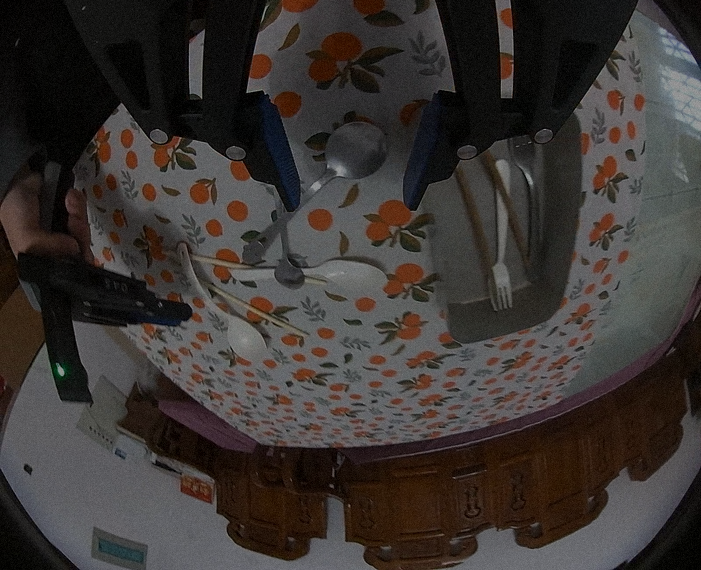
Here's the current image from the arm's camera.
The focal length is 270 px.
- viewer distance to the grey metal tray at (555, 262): 20.1 cm
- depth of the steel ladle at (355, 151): 17.6 cm
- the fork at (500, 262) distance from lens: 23.7 cm
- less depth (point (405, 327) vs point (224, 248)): point (224, 248)
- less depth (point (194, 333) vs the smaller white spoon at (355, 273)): the smaller white spoon at (355, 273)
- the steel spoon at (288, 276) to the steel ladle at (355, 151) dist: 14.0 cm
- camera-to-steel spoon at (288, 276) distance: 26.3 cm
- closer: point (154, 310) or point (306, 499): point (154, 310)
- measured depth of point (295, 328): 31.5 cm
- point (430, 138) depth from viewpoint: 7.9 cm
